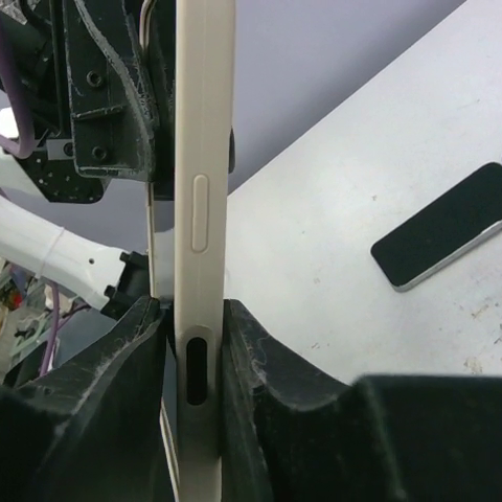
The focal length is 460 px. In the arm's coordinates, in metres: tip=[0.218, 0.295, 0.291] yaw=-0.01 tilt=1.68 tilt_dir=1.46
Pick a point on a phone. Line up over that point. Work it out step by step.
Phone: at (454, 225)
Where the gripper would land: below the picture
Gap right in the picture ≈ 0.081 m
Gap up in the picture ≈ 0.238 m
Picture right, in the arm's axes = (cos(yaw), sin(yaw)) = (cos(-0.01), sin(-0.01)) = (1.000, -0.010)
Picture up, in the arm's axes = (-sin(yaw), cos(yaw)) = (0.010, 1.000)
Move = gap right × picture right + gap up × picture up = 0.081 × (1.000, -0.010) + 0.238 × (0.010, 1.000) = (0.083, 0.237) m
Goal = tip + move = (0.218, 0.295) + (0.083, 0.237) = (0.301, 0.532) m
Distance to move = √(0.083² + 0.237²) = 0.251 m
Lined up before the move (within 0.02 m)? 0.251 ≥ 0.02, so no
